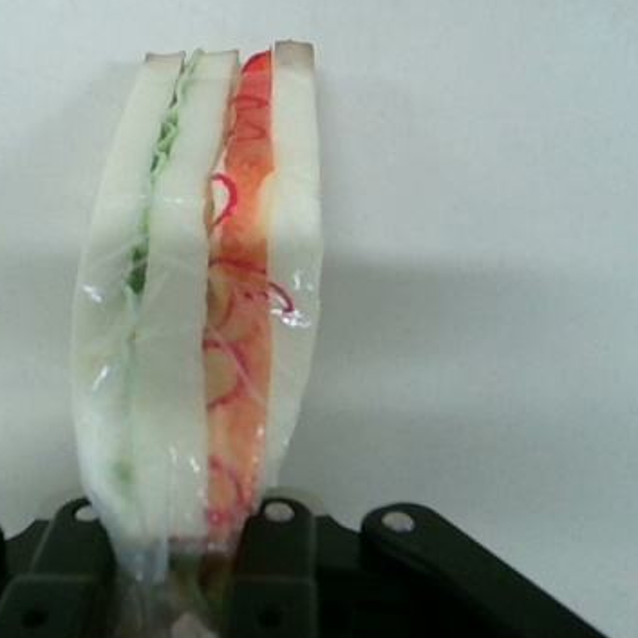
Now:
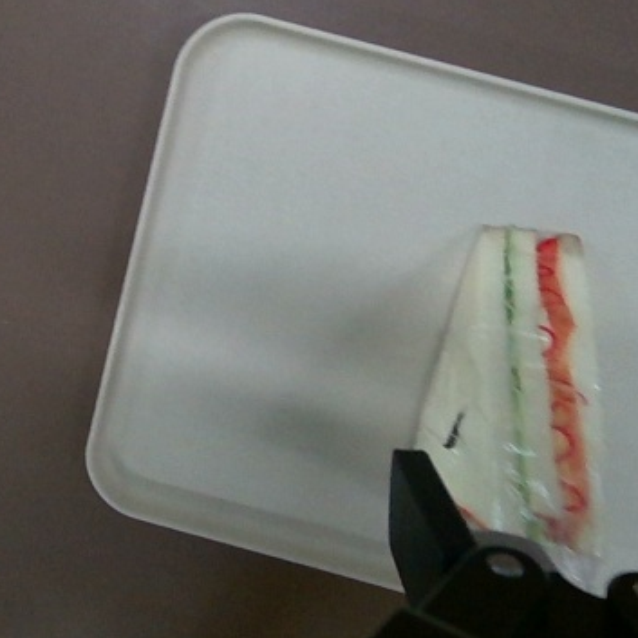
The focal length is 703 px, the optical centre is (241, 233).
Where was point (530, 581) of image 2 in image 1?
on the gripper
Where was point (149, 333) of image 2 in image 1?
out of view
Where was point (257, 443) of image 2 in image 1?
out of view
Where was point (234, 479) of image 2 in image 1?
out of view
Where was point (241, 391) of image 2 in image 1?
out of view
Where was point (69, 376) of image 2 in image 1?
out of view
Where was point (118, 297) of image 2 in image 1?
out of view
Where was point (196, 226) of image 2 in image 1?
out of view
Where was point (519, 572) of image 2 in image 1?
on the gripper
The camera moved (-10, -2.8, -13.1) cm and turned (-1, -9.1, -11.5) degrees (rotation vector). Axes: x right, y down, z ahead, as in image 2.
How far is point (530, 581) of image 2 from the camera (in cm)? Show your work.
Same point in image 1: it moves with the camera, so can't triangulate
Depth by eye ~ 10.0 cm
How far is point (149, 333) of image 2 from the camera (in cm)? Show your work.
Same point in image 1: out of view, so can't triangulate
Depth by eye ~ 36.7 cm
